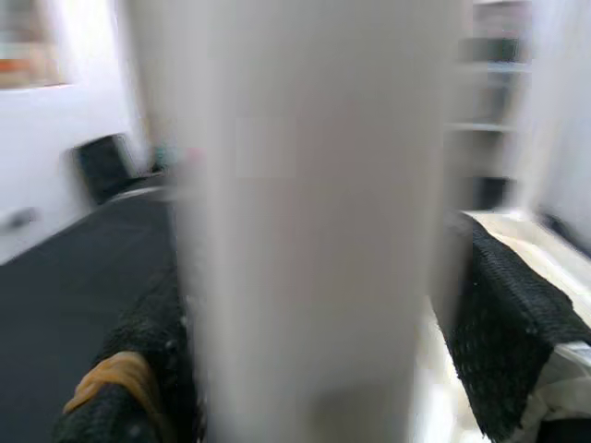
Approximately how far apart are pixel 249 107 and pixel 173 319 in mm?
37

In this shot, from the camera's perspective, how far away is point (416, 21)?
0.05 meters

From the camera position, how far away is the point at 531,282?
6.4cm

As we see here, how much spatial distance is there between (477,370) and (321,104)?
5.6cm

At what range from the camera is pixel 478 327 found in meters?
0.07

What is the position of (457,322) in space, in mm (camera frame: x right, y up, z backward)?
(32, -22, -73)

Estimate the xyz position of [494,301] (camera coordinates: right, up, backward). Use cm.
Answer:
(3.4, -1.5, -6.3)

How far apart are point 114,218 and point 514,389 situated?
2.628 feet

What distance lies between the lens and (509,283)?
2.46 inches

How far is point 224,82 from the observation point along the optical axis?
53mm

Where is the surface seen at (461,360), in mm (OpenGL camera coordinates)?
(33, -30, -74)

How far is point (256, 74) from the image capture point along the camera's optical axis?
0.05m

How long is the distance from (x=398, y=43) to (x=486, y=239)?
43 millimetres

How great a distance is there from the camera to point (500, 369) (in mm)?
63

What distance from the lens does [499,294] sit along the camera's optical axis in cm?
6.2

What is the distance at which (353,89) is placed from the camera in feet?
0.17

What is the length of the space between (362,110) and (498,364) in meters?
0.05
